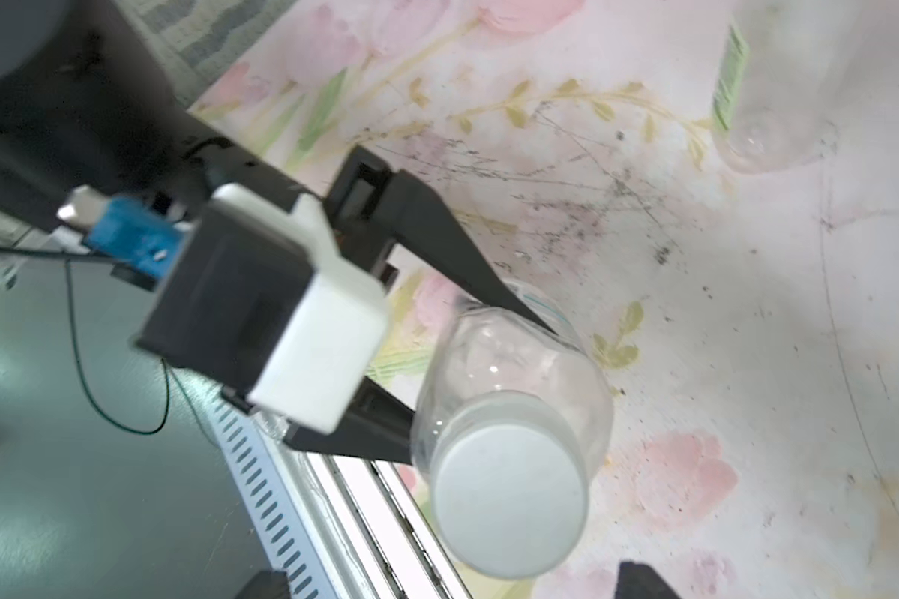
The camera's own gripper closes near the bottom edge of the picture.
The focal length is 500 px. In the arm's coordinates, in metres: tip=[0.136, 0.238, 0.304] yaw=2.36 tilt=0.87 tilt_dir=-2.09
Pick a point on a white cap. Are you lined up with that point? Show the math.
White cap: pixel (505, 482)
Where the gripper would land if lowered straight down: (485, 576)
Gap right in the image ≈ 0.006 m
Gap up in the image ≈ 0.020 m
Image right, in the arm's axes = (cos(yaw), sin(yaw)) = (cos(2.36), sin(2.36)) = (-0.710, 0.704)
Image up, in the arm's axes = (-sin(yaw), cos(yaw)) = (-0.704, -0.710)
Move = gap right × image right + gap up × image up = 0.006 × (-0.710, 0.704) + 0.020 × (-0.704, -0.710) = (-0.018, -0.010) m
Goal = tip + move = (0.136, 0.238) + (-0.018, -0.010) = (0.118, 0.228) m
Length of the move = √((-0.018)² + (-0.010)²) = 0.021 m
Lined up (within 0.02 m)? 0.021 ≥ 0.02, so no
